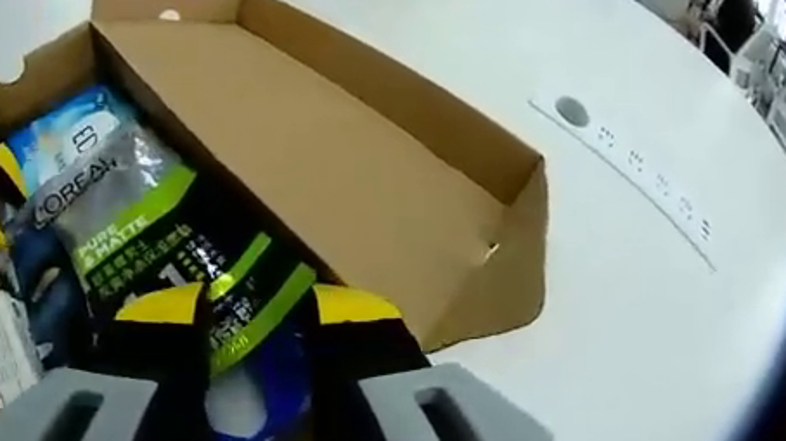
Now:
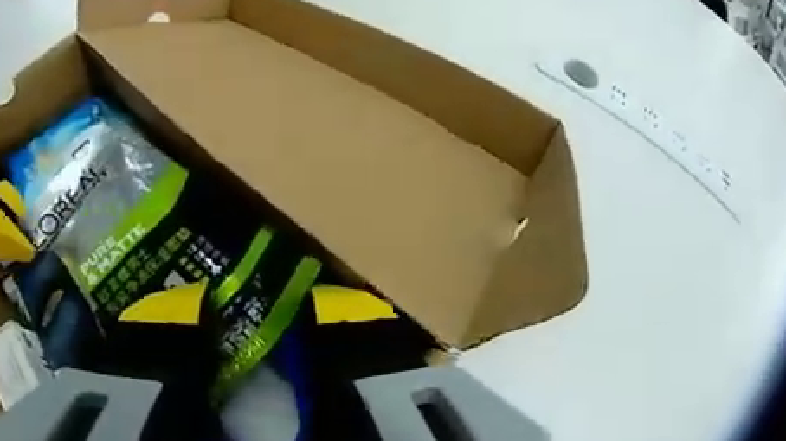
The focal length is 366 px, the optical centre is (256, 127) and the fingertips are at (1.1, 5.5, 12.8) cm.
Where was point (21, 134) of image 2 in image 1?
[26, 113]
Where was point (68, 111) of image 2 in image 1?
[72, 96]
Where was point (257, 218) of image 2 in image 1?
[256, 222]
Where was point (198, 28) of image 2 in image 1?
[207, 30]
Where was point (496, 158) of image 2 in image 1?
[477, 184]
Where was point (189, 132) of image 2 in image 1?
[193, 130]
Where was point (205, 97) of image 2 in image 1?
[209, 98]
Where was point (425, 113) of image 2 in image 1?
[415, 136]
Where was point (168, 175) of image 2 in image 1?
[176, 173]
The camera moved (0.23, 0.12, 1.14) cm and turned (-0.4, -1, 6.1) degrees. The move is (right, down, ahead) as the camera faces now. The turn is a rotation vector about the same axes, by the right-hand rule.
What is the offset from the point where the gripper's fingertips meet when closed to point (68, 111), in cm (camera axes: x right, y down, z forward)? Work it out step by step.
Match in image 1: (72, 96)
Lens distortion: too large to triangulate
Depth by eye: about 26.8 cm
Right of the camera: about -15.2 cm
Down from the camera: about -1.3 cm
Offset = (right, down, depth) - fingertips = (-15.2, -1.3, 26.8) - (1.1, 5.5, 12.8) = (-16.3, -6.8, 14.0) cm
Between the fingers? no
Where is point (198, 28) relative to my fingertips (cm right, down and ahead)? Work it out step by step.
Match in image 1: (207, 30)
Lens distortion: small
Corrected for the turn = (207, 30) rotated by (0.4, 1, -6.1) degrees = (203, 33)
Shift in x = 203 - 198 = 5 px, too small to triangulate
Depth by eye: about 30.0 cm
Right of the camera: about -4.9 cm
Down from the camera: about -8.4 cm
Offset = (right, down, depth) - fingertips = (-4.9, -8.4, 30.0) - (1.1, 5.5, 12.8) = (-6.0, -13.9, 17.2) cm
Between the fingers? no
